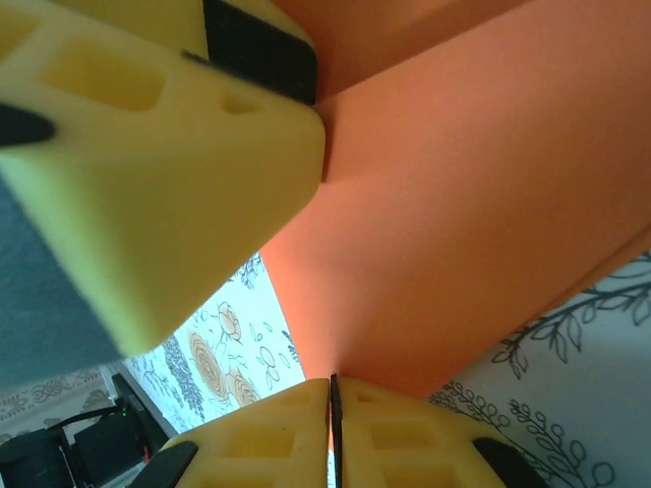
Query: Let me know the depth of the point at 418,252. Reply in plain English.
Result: I'd estimate 6.9 centimetres.
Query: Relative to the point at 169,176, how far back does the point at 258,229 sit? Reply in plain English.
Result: Roughly 2.1 centimetres.
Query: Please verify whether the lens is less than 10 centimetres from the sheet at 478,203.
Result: Yes
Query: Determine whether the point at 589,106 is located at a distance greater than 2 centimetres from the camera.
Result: Yes
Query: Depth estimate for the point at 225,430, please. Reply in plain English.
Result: I'd estimate 6.6 centimetres.
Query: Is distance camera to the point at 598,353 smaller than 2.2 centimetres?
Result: No
